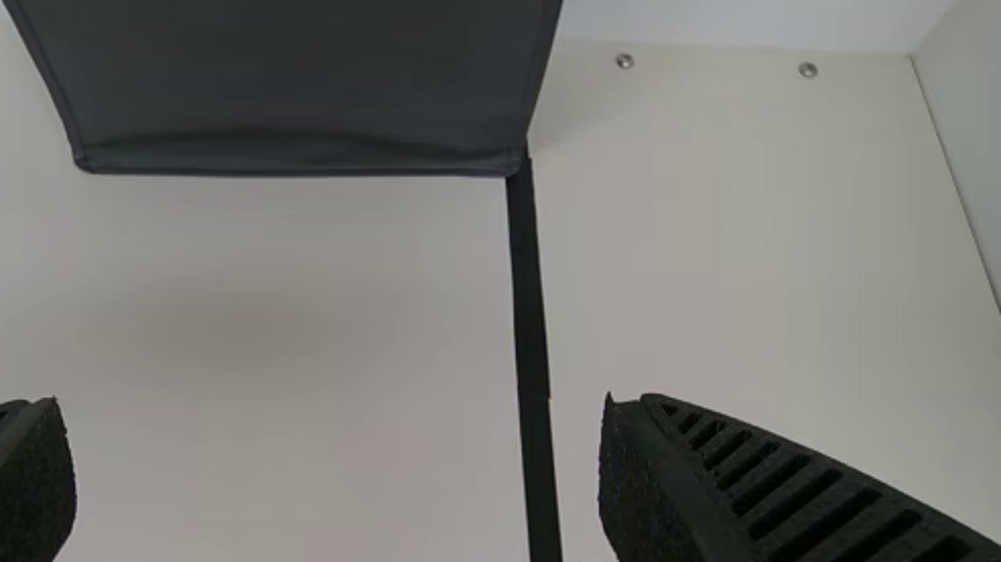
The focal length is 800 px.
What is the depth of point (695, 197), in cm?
54.0
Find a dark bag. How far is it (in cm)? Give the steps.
Location: (267, 29)
Endpoints: (21, 28), (553, 28)
Size in the image = 553 - 21 = 532 px
Actual size ≈ 28.8 cm
Distance = focal length × actual size / size in the image = 800 × 28.8 / 532 = 43.3 cm
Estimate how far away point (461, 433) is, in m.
0.46
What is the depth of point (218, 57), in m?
0.44
